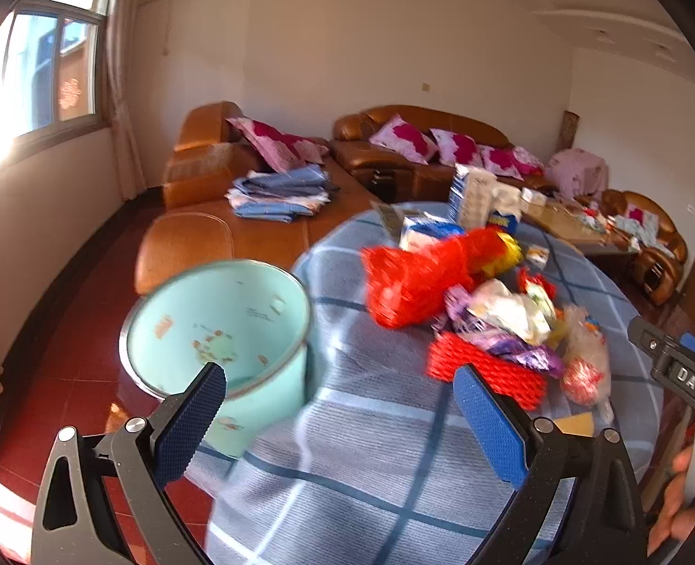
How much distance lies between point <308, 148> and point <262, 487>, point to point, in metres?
1.887 metres
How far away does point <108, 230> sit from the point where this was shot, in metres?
1.590 metres
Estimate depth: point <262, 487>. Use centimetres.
21.2 centimetres
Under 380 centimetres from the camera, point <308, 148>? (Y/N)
Y
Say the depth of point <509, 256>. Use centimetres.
33.3 centimetres
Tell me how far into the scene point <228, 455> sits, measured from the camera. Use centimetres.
32.4 centimetres
